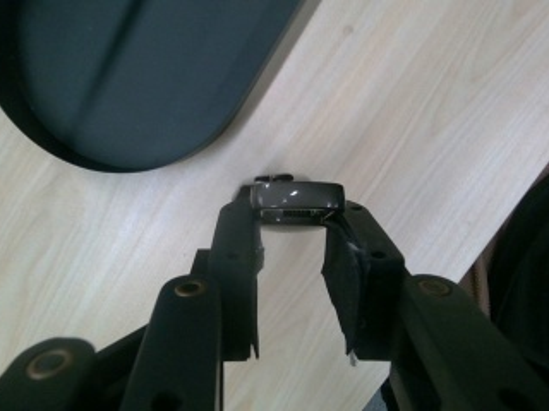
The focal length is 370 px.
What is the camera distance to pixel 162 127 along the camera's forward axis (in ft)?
0.751

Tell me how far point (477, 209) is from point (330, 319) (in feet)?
0.390

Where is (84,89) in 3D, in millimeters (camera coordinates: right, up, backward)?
(-117, 71, -222)

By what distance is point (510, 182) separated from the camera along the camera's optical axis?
0.242m

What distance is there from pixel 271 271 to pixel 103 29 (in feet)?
0.598

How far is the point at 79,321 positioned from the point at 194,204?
11.4cm

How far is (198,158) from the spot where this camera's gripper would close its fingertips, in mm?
135

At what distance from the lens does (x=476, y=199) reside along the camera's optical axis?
9.58 inches

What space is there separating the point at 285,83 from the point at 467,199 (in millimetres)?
137

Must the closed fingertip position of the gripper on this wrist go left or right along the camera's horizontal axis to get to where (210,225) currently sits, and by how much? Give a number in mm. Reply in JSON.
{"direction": "left", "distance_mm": 46}

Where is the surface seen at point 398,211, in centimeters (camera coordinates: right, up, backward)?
(7.9, -0.4, -24.3)

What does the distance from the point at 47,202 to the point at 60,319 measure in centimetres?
8.0

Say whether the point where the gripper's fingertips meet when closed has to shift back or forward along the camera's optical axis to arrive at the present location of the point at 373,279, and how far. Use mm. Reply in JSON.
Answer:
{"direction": "back", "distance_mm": 36}

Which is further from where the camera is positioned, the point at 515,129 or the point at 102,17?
the point at 515,129

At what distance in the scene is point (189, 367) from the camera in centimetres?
5.2

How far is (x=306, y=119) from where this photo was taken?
0.232m

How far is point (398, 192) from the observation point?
0.241 metres

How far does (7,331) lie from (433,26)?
340 millimetres

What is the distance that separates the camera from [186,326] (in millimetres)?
60

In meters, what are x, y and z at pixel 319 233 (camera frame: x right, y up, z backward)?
(0.029, -0.018, -0.243)

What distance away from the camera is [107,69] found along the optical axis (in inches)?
8.71

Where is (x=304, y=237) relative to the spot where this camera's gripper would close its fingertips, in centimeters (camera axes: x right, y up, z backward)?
(1.5, -1.3, -12.9)

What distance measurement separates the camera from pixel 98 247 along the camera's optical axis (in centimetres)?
23.8
